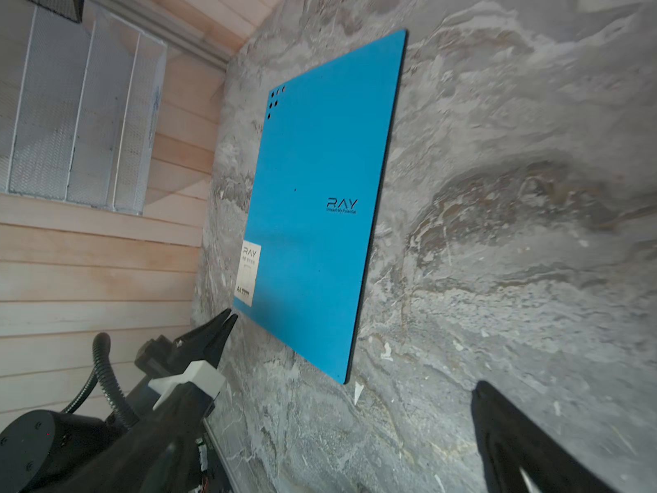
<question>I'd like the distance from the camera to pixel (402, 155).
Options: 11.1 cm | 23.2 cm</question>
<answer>23.2 cm</answer>
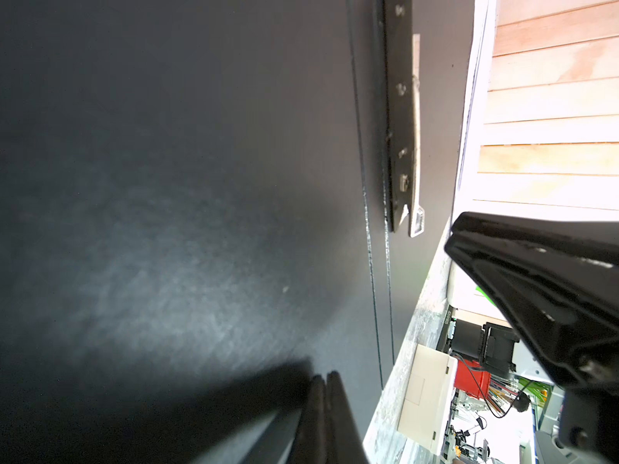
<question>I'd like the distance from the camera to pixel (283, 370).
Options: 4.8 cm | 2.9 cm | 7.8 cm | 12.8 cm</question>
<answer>7.8 cm</answer>
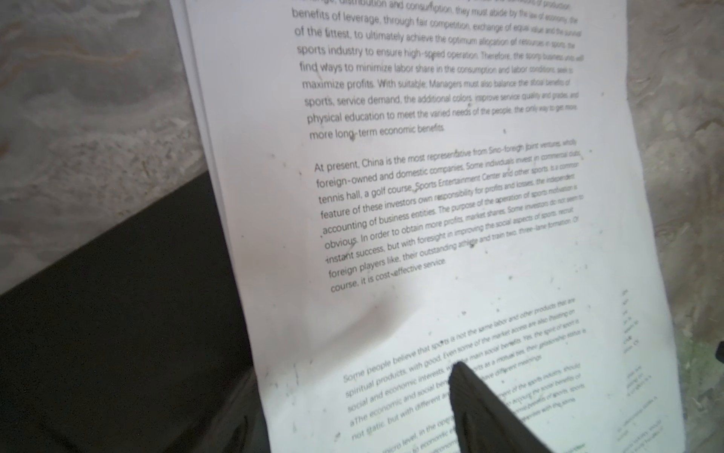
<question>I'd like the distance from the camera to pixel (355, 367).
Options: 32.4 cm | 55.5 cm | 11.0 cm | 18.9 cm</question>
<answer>11.0 cm</answer>
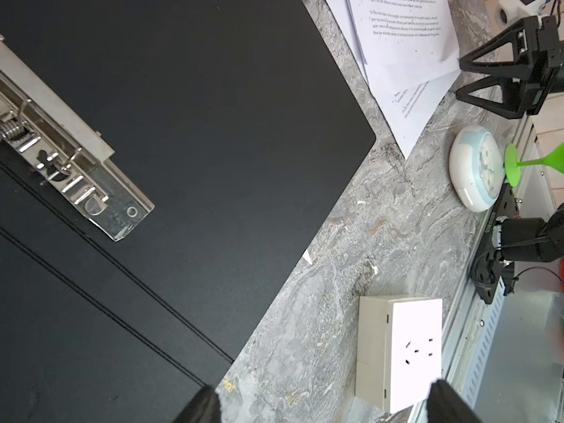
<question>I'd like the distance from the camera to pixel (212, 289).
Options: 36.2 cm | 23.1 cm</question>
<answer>23.1 cm</answer>
